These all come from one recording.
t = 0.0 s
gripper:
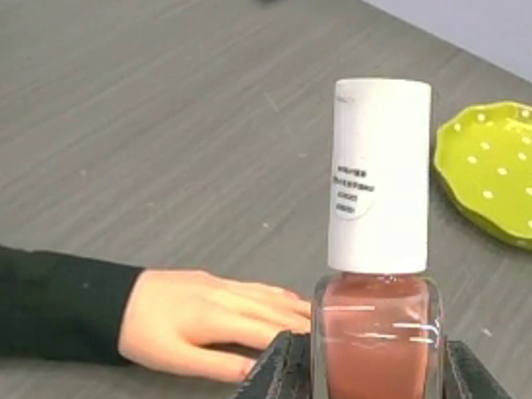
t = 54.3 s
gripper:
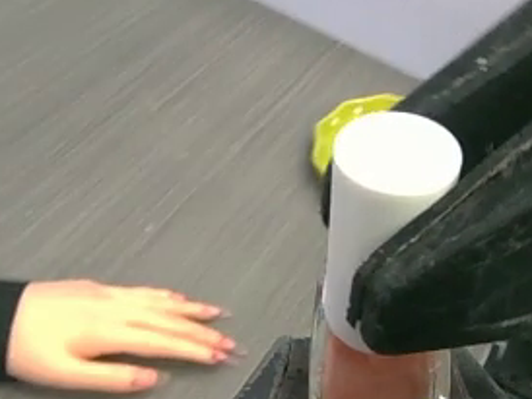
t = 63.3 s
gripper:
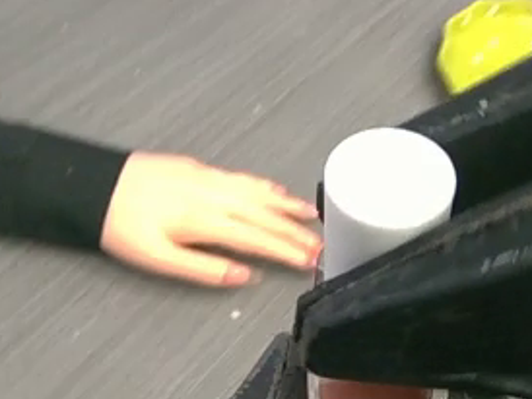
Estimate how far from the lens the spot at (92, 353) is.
approx. 465 millimetres
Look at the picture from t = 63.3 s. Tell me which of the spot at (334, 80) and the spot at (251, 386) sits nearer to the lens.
the spot at (251, 386)
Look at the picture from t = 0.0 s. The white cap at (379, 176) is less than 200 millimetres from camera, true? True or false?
true
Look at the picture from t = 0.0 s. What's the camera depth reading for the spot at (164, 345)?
approx. 477 millimetres
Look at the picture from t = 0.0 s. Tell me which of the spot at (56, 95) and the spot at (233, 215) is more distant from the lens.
the spot at (56, 95)
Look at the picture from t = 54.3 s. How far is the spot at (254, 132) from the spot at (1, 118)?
approx. 219 millimetres
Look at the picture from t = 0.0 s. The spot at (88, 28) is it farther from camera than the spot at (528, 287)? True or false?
true
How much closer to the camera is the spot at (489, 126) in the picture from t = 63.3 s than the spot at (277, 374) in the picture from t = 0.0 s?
33 millimetres
